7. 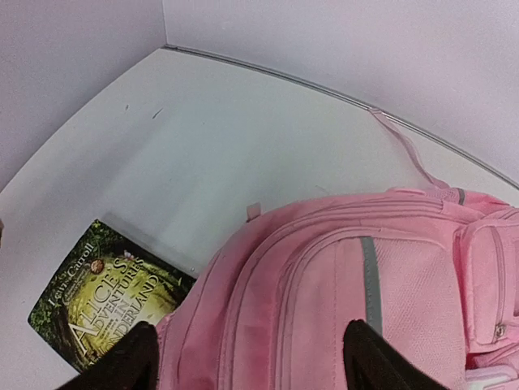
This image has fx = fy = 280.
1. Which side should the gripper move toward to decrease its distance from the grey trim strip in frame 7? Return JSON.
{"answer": "right"}
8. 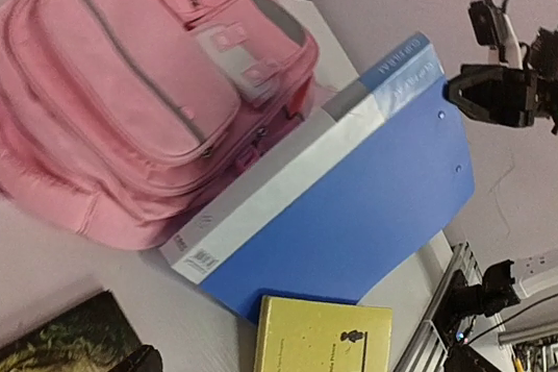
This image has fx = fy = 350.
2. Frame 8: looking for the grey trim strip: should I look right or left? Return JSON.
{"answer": "left"}
